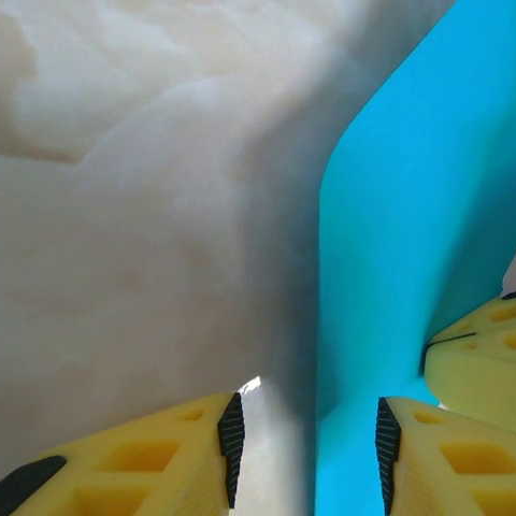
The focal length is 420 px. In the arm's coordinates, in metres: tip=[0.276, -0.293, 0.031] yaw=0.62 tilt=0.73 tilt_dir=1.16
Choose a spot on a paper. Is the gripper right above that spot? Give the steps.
Paper: at (432, 215)
Going straight down, the gripper lands at: (269, 391)
Gap right in the image ≈ 0.052 m
Gap up in the image ≈ 0.044 m
Image right, in the arm's axes = (cos(yaw), sin(yaw)) = (cos(0.62), sin(0.62)) = (0.814, 0.581)
Image up, in the arm's axes = (-sin(yaw), cos(yaw)) = (-0.581, 0.814)
Move = gap right × image right + gap up × image up = 0.052 × (0.814, 0.581) + 0.044 × (-0.581, 0.814) = (0.017, 0.066) m
New position = tip + move = (0.276, -0.293) + (0.017, 0.066) = (0.293, -0.227) m
Length of the move = √(0.017² + 0.066²) = 0.068 m
Lined up (within 0.02 m)? 0.068 ≥ 0.02, so no
